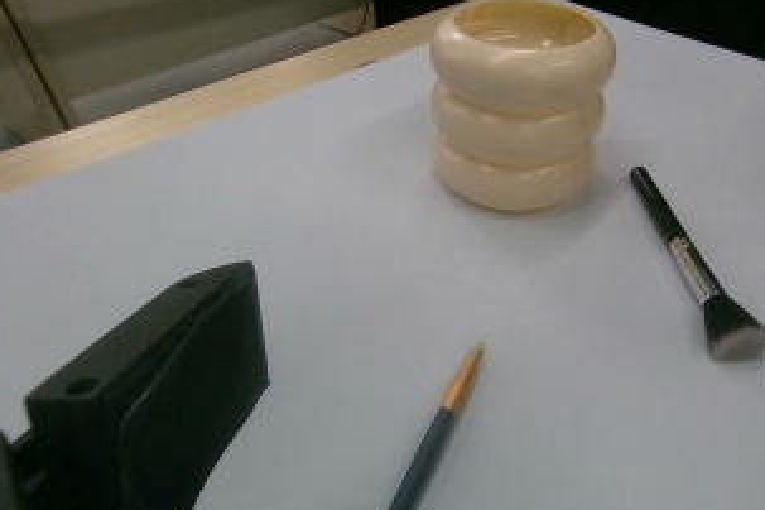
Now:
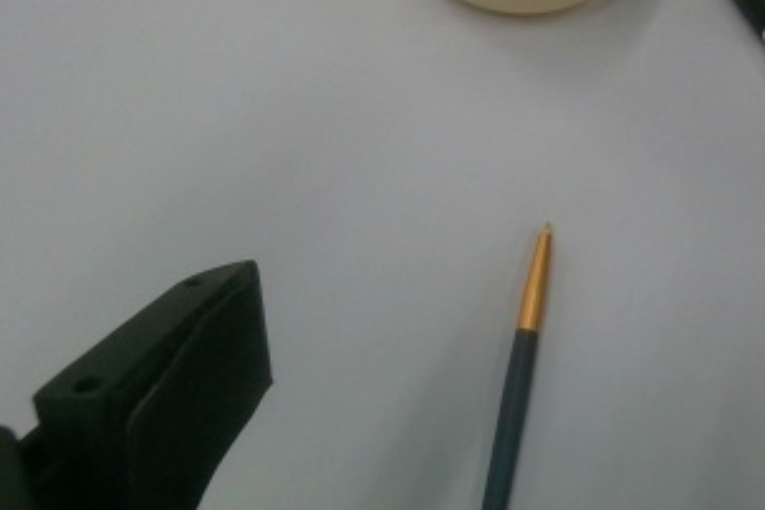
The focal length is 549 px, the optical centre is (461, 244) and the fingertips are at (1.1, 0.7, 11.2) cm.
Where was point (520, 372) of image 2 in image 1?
[434, 438]
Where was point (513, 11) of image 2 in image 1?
[494, 206]
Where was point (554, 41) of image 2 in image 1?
[520, 230]
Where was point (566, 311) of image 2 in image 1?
[484, 407]
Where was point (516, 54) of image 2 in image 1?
[491, 235]
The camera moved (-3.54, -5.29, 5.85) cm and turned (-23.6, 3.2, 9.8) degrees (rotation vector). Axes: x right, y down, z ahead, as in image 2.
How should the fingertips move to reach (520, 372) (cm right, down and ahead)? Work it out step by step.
Match in image 1: (434, 438)
Lens distortion: small
Corrected for the turn = (434, 438) rotated by (23.6, -3.2, -9.8) degrees = (418, 210)
Disparity in y = 210 − 372 = -162 px
Pixels from centre = 210 − 244 = -34 px
Depth = (focal length × move down − pixels from centre × move ahead) / disparity = (549 × (-5.29) − (-34) × 5.85) / (-162) = (-2904.21 − (-198.9)) / (-162) = -2705.31 / (-162) = 16.7 cm
Right of the camera = (x − centre x) × depth / focal length = (520 − 461) × 16.7 / 549 = 1.8 cm
Down from the camera = (y − centre y) × depth / focal length = (372 − 244) × 16.7 / 549 = 3.9 cm
Offset = (right, down, depth) − fingertips = (1.8, 3.9, 16.7) − (1.1, 0.7, 11.2) = (0.7, 3.2, 5.5) cm
Between the fingers? no
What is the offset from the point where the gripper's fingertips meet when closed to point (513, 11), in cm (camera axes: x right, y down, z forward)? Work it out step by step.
Match in image 1: (494, 206)
Lens distortion: small
Corrected for the turn = (494, 206) rotated by (23.6, -3.2, -9.8) degrees = (436, -44)
Disparity in x = 436 − 513 = -77 px
Pixels from centre = 436 − 461 = -25 px
Depth = (focal length × move right − pixels from centre × move ahead) / disparity = (549 × (-3.54) − (-25) × 5.85) / (-77) = (-1943.46 − (-146.25)) / (-77) = -1797.21 / (-77) = 23.3 cm
Right of the camera = (x − centre x) × depth / focal length = (513 − 461) × 23.3 / 549 = 2.2 cm
Down from the camera = (y − centre y) × depth / focal length = (11 − 244) × 23.3 / 549 = -9.9 cm
Offset = (right, down, depth) − fingertips = (2.2, -9.9, 23.3) − (1.1, 0.7, 11.2) = (1.1, -10.6, 12.1) cm
Between the fingers? no
